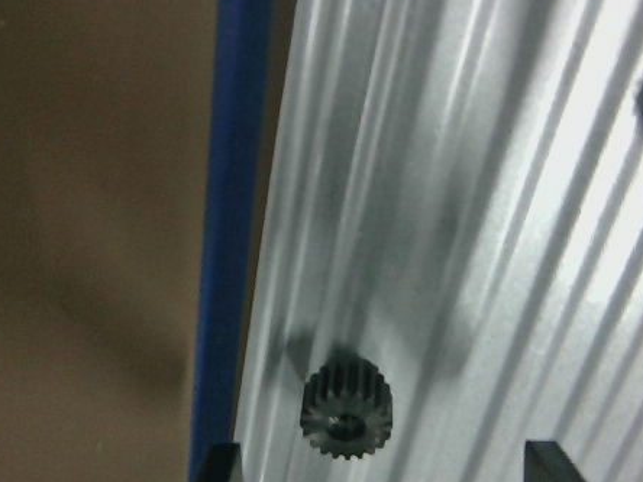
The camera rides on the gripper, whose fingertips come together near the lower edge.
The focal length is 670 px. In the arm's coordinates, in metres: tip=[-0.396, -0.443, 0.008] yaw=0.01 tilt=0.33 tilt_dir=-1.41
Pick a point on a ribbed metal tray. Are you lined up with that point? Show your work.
Ribbed metal tray: pixel (481, 223)
Spot straight below the gripper: (373, 426)
Gap right in the image ≈ 0.023 m
Gap up in the image ≈ 0.059 m
Image right, in the arm's axes = (cos(yaw), sin(yaw)) = (cos(0.01), sin(0.01)) = (1.000, 0.010)
Image up, in the arm's axes = (-sin(yaw), cos(yaw)) = (-0.010, 1.000)
Move = gap right × image right + gap up × image up = 0.023 × (1.000, 0.010) + 0.059 × (-0.010, 1.000) = (0.022, 0.059) m
Target = tip + move = (-0.396, -0.443) + (0.022, 0.059) = (-0.374, -0.384) m
Distance to move = √(0.022² + 0.059²) = 0.063 m
Lined up (within 0.02 m)? 0.063 ≥ 0.02, so no
